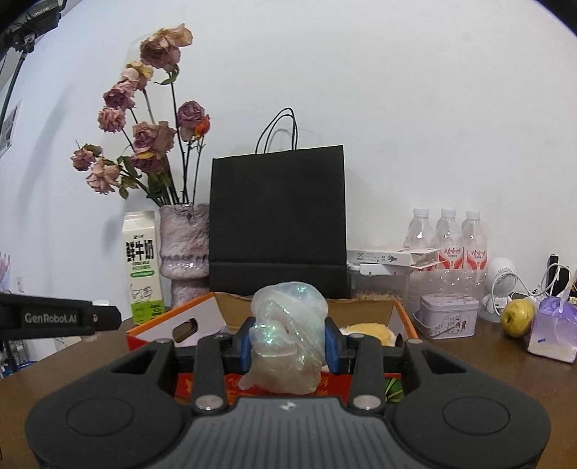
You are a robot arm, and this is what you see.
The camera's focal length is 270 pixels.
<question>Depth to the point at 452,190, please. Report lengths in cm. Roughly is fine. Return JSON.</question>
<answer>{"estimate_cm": 49}</answer>
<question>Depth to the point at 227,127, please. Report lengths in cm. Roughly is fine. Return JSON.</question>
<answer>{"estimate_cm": 58}</answer>
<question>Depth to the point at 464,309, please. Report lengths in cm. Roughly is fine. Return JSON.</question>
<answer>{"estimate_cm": 39}</answer>
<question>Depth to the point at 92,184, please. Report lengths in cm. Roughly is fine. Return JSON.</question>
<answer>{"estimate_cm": 40}</answer>
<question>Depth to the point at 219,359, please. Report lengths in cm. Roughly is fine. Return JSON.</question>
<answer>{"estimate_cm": 8}</answer>
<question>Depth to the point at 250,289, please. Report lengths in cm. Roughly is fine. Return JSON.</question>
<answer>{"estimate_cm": 49}</answer>
